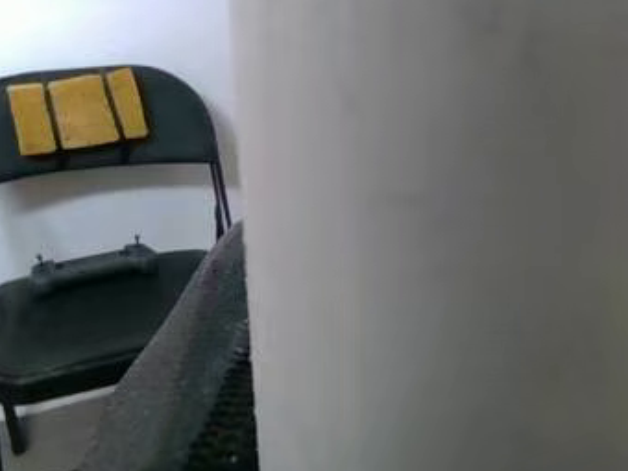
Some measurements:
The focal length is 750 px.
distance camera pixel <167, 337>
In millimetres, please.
The depth is 76 millimetres.
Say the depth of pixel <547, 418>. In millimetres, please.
Roughly 60 millimetres.
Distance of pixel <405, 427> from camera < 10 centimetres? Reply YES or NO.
YES
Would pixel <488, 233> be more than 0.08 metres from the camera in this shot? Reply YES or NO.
NO
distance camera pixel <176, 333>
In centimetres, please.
Pixel <176, 333> sits about 7.5 centimetres away.
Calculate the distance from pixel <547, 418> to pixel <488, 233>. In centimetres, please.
They're about 1.7 centimetres apart.
